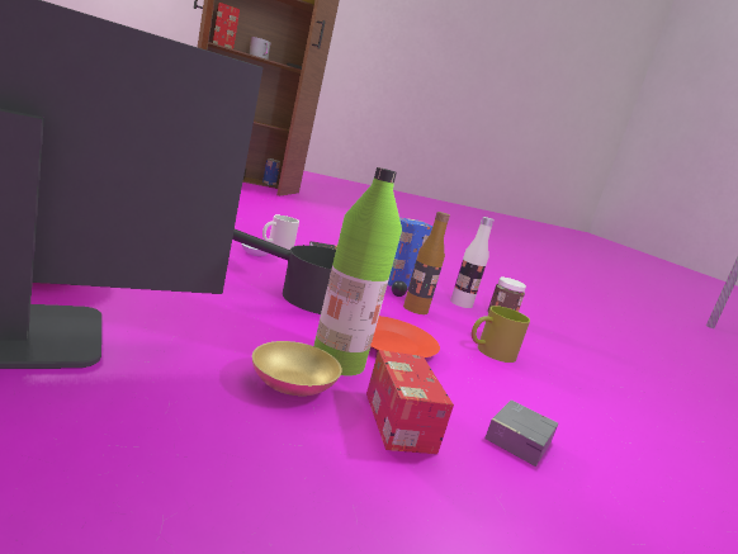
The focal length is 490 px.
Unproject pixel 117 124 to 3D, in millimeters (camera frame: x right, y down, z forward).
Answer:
(-305, -185, 600)

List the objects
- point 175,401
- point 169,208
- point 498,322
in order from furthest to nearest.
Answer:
point 498,322
point 169,208
point 175,401

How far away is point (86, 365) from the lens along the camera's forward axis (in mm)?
608

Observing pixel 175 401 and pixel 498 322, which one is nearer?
pixel 175 401

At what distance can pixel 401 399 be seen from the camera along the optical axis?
1.900ft

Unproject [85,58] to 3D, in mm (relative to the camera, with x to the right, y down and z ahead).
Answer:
(-322, -249, 563)

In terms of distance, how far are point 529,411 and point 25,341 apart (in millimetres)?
675

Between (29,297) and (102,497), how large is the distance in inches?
11.88

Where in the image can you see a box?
(408, 403)

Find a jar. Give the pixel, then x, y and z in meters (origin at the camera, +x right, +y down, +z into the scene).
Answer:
(507, 294), at (0.340, 0.044, 1.203)

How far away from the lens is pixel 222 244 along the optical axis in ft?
2.326

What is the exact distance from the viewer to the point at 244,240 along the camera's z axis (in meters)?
0.967

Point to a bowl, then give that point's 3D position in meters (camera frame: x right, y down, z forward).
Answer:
(296, 368), at (-0.106, 0.134, 0.726)

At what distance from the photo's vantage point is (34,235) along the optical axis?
0.592 m

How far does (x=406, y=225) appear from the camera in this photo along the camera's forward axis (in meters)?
1.229

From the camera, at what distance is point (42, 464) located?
451 mm

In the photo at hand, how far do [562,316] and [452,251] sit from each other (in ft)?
2.059

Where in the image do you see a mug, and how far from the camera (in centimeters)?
[501, 334], 95.4 centimeters

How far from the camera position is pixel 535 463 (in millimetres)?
642

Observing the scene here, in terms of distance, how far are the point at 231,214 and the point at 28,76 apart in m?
0.272
